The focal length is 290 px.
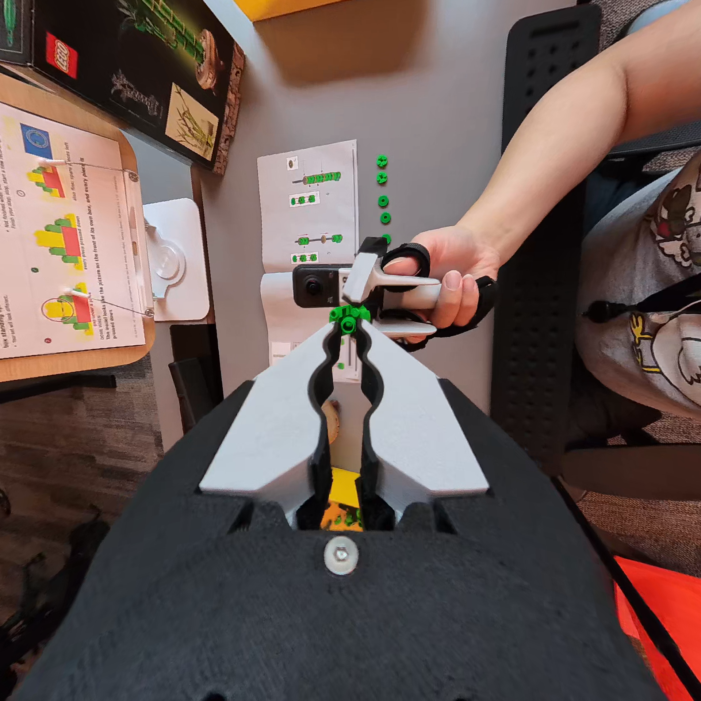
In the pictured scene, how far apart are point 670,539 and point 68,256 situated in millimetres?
1809

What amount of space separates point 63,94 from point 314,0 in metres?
0.364

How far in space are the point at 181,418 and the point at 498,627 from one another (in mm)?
717

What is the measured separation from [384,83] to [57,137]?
0.436 m

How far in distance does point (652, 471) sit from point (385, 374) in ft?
2.161

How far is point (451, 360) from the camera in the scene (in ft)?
1.534

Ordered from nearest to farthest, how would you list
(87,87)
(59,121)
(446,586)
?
(446,586), (87,87), (59,121)

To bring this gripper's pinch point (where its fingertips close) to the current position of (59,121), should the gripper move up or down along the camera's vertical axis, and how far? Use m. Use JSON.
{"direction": "up", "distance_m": 0.267}

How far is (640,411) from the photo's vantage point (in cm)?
51.3

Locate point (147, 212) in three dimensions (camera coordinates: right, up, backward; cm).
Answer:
(-39.7, 27.0, -57.6)

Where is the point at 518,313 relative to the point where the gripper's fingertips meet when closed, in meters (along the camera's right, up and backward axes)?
(0.237, 0.038, -0.260)

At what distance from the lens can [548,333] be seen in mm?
406

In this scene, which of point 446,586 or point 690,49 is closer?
point 446,586

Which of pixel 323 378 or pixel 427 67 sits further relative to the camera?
pixel 427 67

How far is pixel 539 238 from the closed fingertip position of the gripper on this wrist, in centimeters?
37.1

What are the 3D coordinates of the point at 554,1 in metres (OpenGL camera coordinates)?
(0.254, 0.434, -0.366)

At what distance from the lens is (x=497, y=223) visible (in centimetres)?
27.6

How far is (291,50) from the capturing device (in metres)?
0.460

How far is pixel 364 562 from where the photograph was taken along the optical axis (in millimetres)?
49

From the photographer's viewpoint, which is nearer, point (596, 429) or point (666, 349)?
point (666, 349)

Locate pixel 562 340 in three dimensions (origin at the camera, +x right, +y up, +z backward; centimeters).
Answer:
(29.0, 1.4, -40.3)

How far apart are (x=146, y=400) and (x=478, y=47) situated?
75.58 inches

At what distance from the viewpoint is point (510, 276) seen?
40.8 centimetres

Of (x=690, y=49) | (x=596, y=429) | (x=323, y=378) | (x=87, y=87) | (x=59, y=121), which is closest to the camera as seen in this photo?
(x=323, y=378)

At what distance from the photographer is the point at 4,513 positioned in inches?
85.69

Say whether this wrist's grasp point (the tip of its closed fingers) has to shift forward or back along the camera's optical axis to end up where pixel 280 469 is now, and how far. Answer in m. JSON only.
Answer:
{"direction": "back", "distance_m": 0.084}

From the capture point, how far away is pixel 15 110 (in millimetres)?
333
